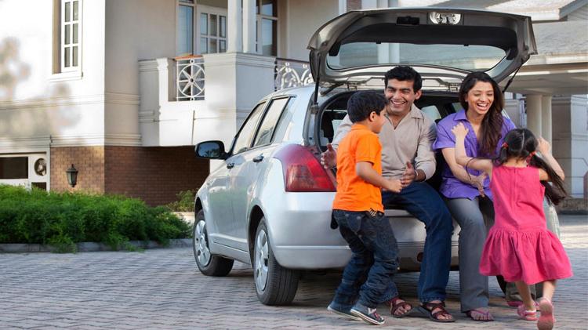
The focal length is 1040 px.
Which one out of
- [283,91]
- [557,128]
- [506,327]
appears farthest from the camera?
[557,128]

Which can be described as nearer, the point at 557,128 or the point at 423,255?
the point at 423,255

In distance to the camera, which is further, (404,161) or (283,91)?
(283,91)

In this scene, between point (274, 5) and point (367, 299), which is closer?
point (367, 299)

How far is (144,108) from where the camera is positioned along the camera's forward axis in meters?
21.9

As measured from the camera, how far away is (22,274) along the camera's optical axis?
1046 centimetres

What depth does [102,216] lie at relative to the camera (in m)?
14.1

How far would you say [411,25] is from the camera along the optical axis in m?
7.78

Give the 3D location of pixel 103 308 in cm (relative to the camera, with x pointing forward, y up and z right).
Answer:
(775, -107, -141)

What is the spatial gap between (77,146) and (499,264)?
16.1m

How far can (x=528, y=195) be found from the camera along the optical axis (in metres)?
6.81

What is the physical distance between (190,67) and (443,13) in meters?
14.8

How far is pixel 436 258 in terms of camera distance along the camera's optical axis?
280 inches

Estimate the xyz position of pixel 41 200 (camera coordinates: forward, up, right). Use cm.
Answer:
(1518, -51, -367)

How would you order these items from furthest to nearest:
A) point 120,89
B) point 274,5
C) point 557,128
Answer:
1. point 557,128
2. point 274,5
3. point 120,89

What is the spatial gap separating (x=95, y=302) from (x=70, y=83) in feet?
47.6

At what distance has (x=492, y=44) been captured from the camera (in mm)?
8234

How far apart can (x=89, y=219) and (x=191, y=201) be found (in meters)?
7.46

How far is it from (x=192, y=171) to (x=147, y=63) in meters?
2.79

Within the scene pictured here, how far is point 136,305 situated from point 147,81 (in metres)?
14.3

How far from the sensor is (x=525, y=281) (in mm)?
6633

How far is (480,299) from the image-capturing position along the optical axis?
23.3 ft

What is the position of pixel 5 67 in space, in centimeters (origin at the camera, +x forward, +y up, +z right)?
(2322, 218, -642)
